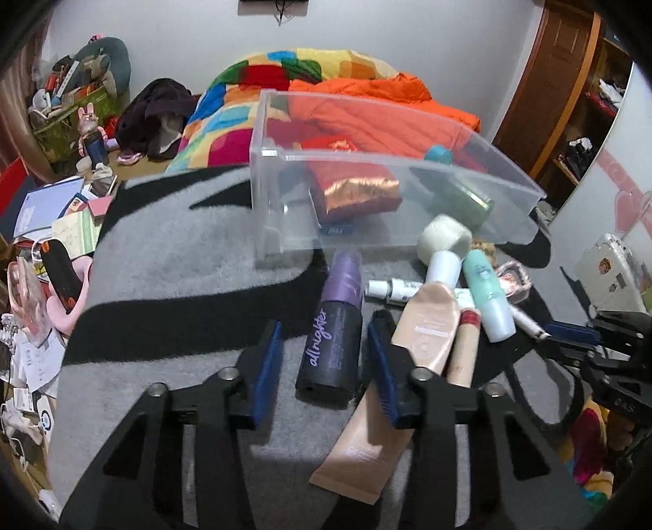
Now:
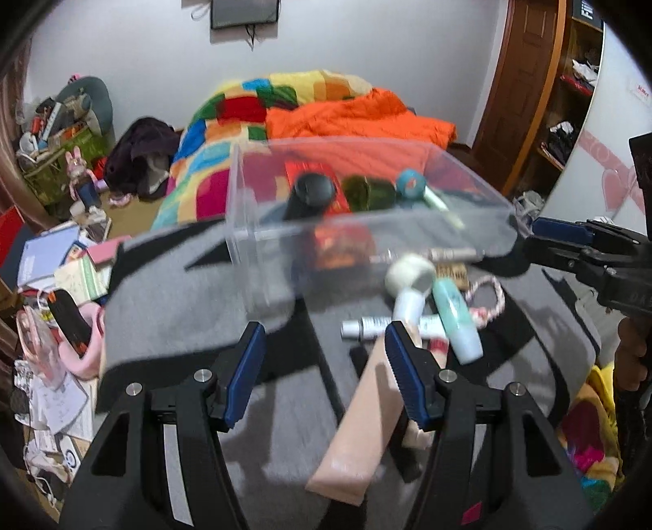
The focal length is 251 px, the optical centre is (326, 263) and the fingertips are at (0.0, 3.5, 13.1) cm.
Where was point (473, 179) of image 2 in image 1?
[503, 160]
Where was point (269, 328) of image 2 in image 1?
[281, 278]
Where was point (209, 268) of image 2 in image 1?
[218, 209]
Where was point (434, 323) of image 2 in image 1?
[464, 297]
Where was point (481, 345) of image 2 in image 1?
[513, 324]
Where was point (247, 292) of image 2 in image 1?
[259, 233]
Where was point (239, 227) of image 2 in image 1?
[268, 147]
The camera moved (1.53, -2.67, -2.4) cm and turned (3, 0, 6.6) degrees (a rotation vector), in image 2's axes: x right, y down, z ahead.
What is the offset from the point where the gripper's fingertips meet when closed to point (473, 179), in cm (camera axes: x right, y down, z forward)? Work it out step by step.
In image 1: (503, 160)
Lens distortion: too large to triangulate
Depth ≈ 23.9 cm
Right of the camera ≈ 16.8 cm
Down from the camera ≈ -9.6 cm
Offset = (right, down, depth) - fingertips = (16.8, -9.6, 23.9) - (0.0, 3.5, 13.1) = (16.8, -13.1, 10.8) cm
If I closed now, would that point be between the fingertips? no
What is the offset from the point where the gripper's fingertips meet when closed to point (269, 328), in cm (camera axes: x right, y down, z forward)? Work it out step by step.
In image 1: (281, 278)
Lens distortion: small
With the camera's turn undone = (281, 278) rotated by (-3, 0, -6.6) degrees = (284, 296)
Parallax in y = 296 - 328 = -32 px
Pixels from centre = 296 - 263 = 33 px
Depth = (focal length · move down - pixels from centre · move ahead) / parallax = (251 · (-2.67) - 33 · (-2.4)) / (-32) = (-670.17 - (-79.2)) / (-32) = -590.97 / (-32) = 18.5 cm
Right of the camera ≈ -4.3 cm
Down from the camera ≈ 5.0 cm
Offset = (right, down, depth) - fingertips = (-4.3, 5.0, 18.5) - (0.0, 3.5, 13.1) = (-4.3, 1.5, 5.4) cm
If I closed now, would that point be between the fingertips? no
